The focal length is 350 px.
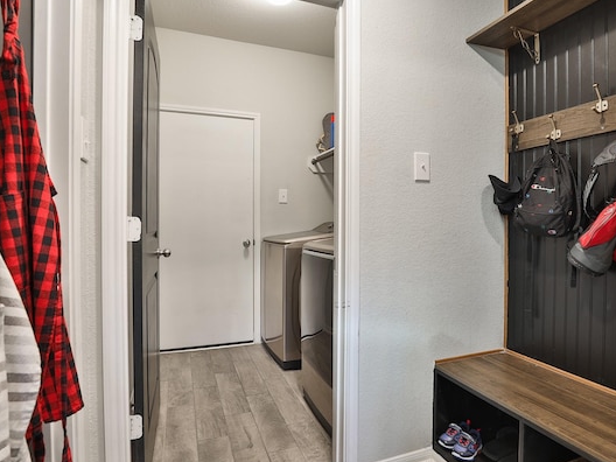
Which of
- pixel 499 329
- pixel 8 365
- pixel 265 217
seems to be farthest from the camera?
pixel 265 217

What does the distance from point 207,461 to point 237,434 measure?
223 millimetres

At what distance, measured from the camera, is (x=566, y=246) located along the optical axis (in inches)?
57.0

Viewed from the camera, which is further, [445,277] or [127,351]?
[445,277]

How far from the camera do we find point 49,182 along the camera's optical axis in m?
0.57

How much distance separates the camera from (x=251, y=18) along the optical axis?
268cm

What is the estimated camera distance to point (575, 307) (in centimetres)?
142

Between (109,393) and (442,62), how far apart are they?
189 cm

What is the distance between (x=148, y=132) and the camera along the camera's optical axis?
156cm

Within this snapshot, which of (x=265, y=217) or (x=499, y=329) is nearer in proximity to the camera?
(x=499, y=329)

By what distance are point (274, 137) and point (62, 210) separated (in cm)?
256

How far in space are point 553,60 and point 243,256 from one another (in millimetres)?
2477

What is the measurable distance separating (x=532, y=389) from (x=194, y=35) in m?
3.27

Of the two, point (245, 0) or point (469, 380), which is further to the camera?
point (245, 0)

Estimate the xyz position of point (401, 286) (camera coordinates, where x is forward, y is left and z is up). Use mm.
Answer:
(1544, -414, -244)

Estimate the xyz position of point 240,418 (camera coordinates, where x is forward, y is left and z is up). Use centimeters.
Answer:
(198, 37, -105)

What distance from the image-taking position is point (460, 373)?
1.50 meters

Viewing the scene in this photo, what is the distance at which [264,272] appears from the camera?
10.2ft

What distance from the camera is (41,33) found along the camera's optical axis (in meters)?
0.66

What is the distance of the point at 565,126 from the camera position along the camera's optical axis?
1438mm

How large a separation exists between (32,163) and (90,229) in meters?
0.58

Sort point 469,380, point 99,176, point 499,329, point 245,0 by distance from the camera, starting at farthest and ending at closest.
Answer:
point 245,0
point 499,329
point 469,380
point 99,176

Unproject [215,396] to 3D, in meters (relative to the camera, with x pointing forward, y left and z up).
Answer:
(2.22, 0.58, -1.04)
